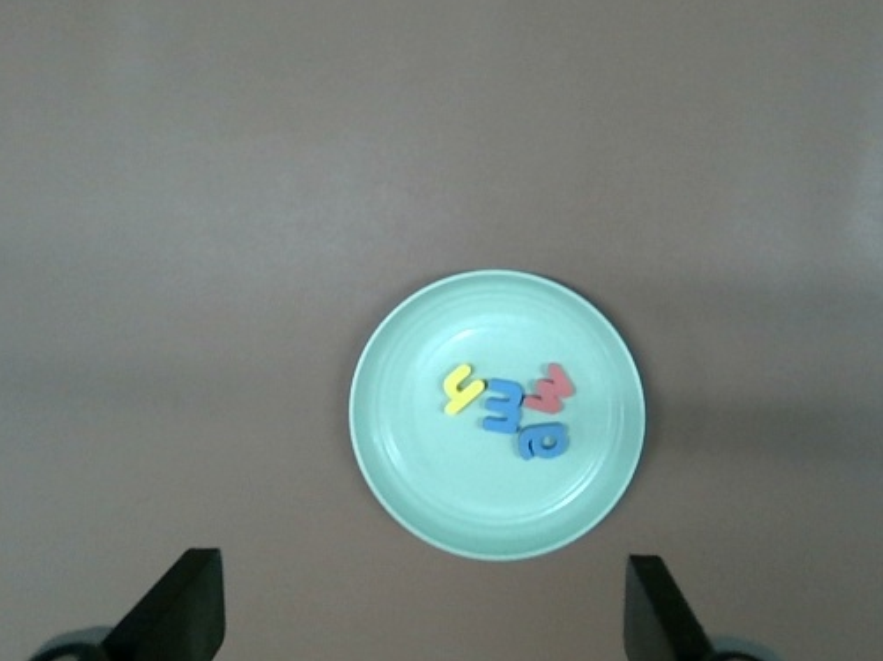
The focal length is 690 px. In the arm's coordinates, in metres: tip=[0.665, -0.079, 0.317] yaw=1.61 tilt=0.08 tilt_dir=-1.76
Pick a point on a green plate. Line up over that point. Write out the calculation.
Green plate: at (453, 480)
Going straight down, the gripper lands at: (492, 387)
Offset right in the image ≈ -0.030 m
Offset up in the image ≈ -0.068 m
Image right, in the arm's axes = (cos(yaw), sin(yaw)) = (cos(1.61), sin(1.61)) = (-0.039, 0.999)
Image up, in the arm's axes = (-sin(yaw), cos(yaw)) = (-0.999, -0.039)
Move = offset right * image right + offset up * image up = -0.030 * (-0.039, 0.999) + (-0.068) * (-0.999, -0.039) = (0.069, -0.027) m
Target = tip + move = (0.665, -0.079) + (0.069, -0.027) = (0.734, -0.106) m
Length of the move = sqrt(0.069^2 + (-0.027)^2) = 0.074 m
Already lined up (within 0.02 m)? 0.074 >= 0.02, so no
